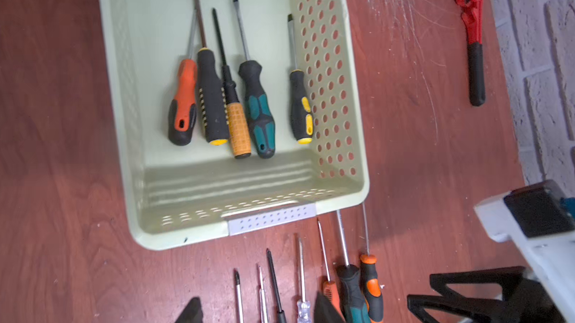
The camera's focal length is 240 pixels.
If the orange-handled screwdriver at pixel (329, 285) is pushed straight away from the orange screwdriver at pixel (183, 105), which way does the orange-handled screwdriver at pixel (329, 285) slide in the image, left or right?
Right

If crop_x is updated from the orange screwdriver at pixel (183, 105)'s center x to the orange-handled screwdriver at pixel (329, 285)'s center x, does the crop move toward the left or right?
Right

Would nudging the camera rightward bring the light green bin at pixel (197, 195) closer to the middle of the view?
No

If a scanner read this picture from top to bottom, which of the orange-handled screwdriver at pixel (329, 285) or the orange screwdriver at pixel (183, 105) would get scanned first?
The orange screwdriver

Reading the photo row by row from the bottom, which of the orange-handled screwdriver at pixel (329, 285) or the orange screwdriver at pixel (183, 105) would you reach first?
The orange-handled screwdriver

